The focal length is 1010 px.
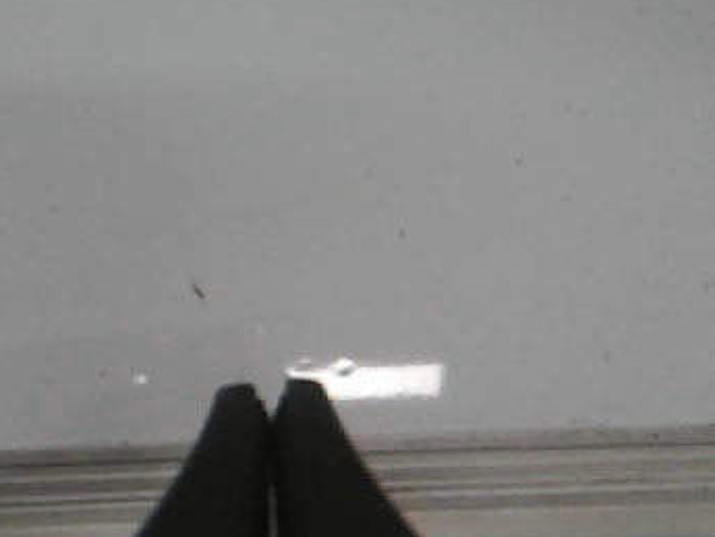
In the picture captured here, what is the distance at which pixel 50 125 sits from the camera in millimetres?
172

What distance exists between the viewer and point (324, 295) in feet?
0.587

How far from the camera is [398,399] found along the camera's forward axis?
17.8 cm

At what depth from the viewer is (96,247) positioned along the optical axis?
0.174 meters

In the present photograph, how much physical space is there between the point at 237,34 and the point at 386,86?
0.093ft

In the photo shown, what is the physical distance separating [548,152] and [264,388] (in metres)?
0.066

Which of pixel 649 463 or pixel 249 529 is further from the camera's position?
pixel 649 463

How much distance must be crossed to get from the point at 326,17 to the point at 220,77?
0.073ft

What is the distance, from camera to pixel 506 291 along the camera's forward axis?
0.604ft

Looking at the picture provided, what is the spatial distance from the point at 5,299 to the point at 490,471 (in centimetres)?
8.6

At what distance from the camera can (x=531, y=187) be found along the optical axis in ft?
0.607

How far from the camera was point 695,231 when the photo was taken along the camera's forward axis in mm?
190

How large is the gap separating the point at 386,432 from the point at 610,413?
3.9 cm

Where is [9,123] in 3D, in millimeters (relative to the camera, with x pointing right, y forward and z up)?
(-61, 171, 25)

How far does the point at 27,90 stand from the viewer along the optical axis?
17.2 centimetres

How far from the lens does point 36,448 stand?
0.555ft

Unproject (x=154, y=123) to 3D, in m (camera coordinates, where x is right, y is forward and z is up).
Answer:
(-0.036, 0.175, 0.025)

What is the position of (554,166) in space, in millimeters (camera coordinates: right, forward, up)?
(35, 186, 18)

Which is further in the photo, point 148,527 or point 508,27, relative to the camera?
point 508,27

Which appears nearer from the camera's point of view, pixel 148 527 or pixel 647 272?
pixel 148 527

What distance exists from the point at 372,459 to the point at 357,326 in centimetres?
2.2
